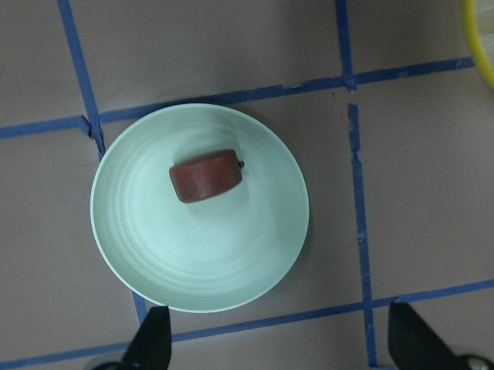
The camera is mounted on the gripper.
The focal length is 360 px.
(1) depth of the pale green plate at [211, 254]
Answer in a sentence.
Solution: The pale green plate at [211, 254] is at a depth of 362 mm.
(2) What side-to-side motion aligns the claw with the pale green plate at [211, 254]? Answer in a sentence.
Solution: Measured sideways from the fingers, the position of the pale green plate at [211, 254] is 50 mm left.
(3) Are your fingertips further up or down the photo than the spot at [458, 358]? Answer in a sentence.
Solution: In the photo, the fingertips appear further up.
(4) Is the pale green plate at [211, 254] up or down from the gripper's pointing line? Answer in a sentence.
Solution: For pointing at the pale green plate at [211, 254], the required vertical shift in the end effector's frame is down.
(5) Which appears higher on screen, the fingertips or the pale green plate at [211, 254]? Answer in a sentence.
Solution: In the picture, the pale green plate at [211, 254] appears higher than the fingertips.
